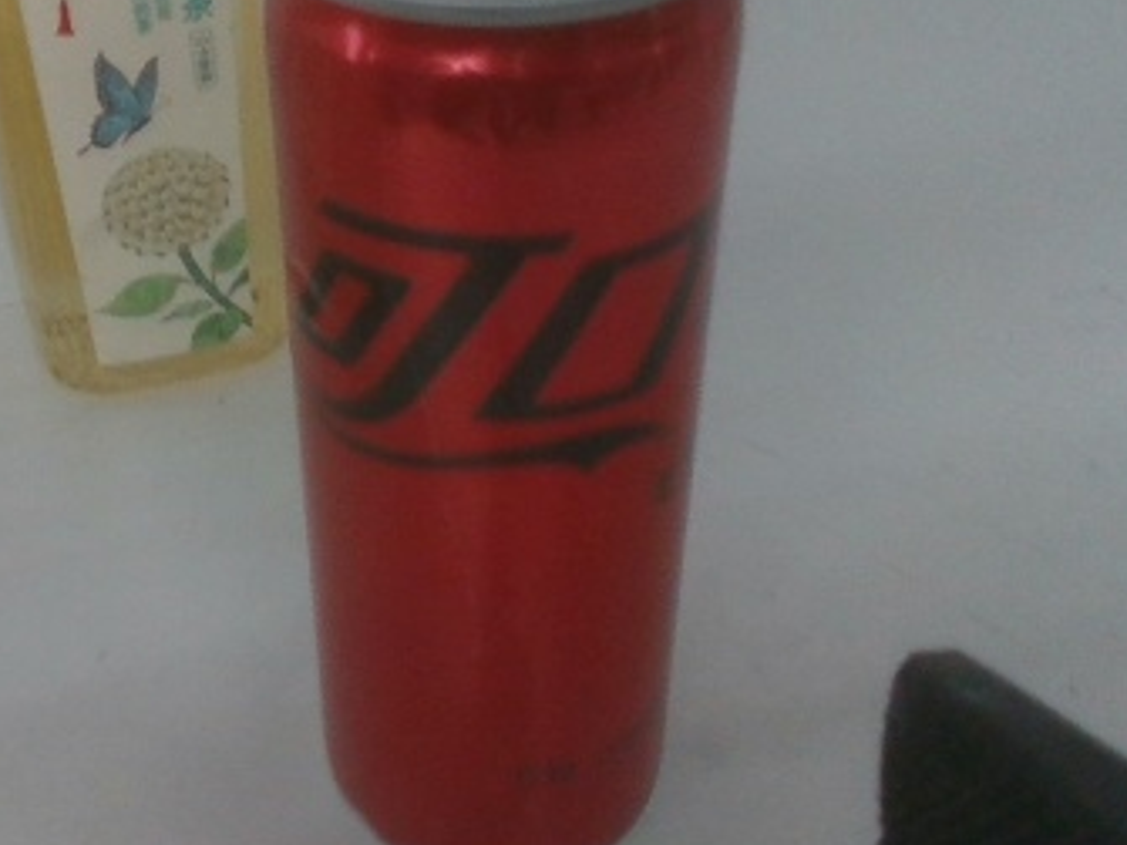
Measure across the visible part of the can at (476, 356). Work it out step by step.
True size: about 5.2 cm
Opposite edges: (294, 356), (701, 356)
Size in the image = 701 - 294 = 407 px
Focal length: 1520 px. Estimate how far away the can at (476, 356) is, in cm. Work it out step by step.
Depth = focal length * true size / size in the image = 1520 * 5.2 / 407 = 19.4 cm
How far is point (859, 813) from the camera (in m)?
0.251
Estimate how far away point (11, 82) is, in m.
0.310
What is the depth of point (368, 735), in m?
0.235
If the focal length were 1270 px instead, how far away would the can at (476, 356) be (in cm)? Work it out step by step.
Depth = focal length * true size / size in the image = 1270 * 5.2 / 407 = 16.2 cm
